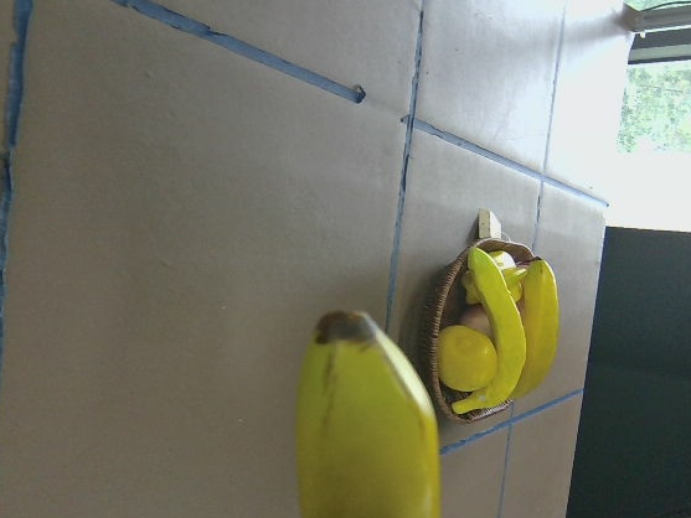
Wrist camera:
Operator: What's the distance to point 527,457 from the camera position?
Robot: I'd say 94.3 cm.
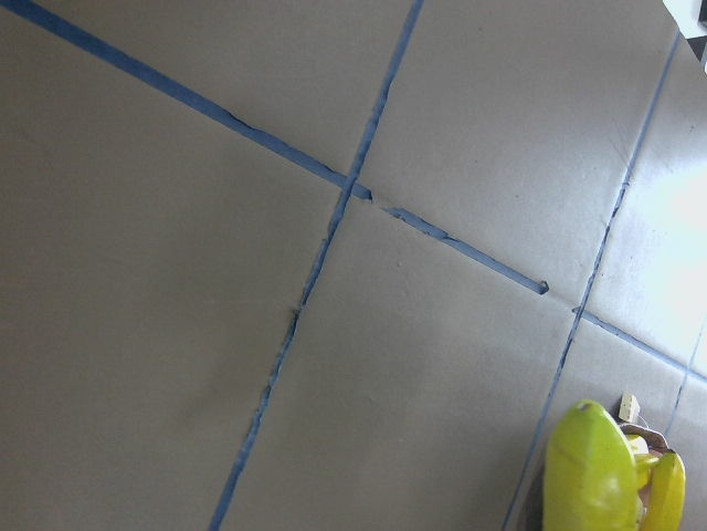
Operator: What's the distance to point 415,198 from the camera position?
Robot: I'd say 45.5 cm.
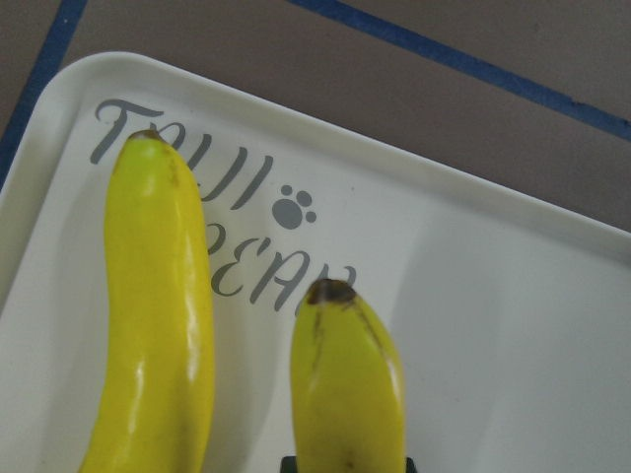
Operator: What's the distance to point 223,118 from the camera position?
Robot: I'd say 20.2 cm.
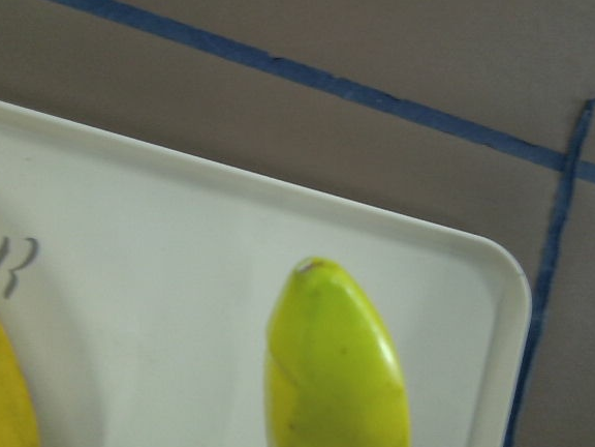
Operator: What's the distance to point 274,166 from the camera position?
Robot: I'd say 21.8 cm.
